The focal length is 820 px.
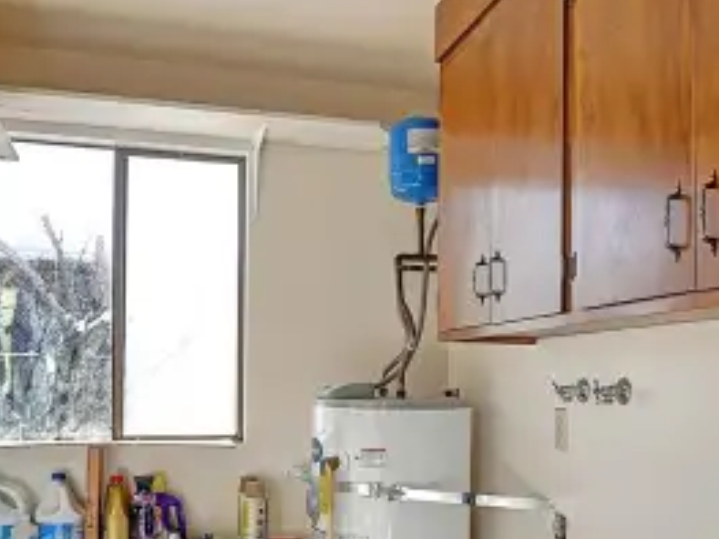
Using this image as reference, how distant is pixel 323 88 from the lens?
10.6 feet

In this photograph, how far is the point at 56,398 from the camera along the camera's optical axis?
302 centimetres

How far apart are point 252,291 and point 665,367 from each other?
1692mm

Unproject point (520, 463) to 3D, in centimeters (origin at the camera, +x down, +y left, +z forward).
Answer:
(66, -54, 266)

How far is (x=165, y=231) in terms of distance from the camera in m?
3.23

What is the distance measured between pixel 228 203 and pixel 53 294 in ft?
2.47

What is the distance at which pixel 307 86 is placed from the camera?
3.21 metres

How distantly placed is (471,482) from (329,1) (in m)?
1.65

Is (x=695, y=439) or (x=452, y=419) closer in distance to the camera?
(x=695, y=439)

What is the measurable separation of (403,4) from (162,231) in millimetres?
1270

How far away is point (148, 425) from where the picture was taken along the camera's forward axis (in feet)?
10.2

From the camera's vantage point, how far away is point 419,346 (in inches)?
130

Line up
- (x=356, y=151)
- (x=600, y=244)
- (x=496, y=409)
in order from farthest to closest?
(x=356, y=151) → (x=496, y=409) → (x=600, y=244)

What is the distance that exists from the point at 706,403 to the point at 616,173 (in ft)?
2.05

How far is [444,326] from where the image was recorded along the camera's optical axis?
2298 millimetres

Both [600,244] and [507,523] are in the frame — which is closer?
[600,244]

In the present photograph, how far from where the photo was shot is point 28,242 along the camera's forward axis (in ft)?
10.1

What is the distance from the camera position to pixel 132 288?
3.15 meters

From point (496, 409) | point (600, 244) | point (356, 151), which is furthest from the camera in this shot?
point (356, 151)

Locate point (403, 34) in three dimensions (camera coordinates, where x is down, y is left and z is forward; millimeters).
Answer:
(-755, -146, 2828)

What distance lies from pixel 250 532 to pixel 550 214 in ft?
6.01

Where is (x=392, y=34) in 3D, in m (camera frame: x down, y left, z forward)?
(-0.76, -0.11, 2.83)

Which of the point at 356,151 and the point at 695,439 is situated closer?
the point at 695,439
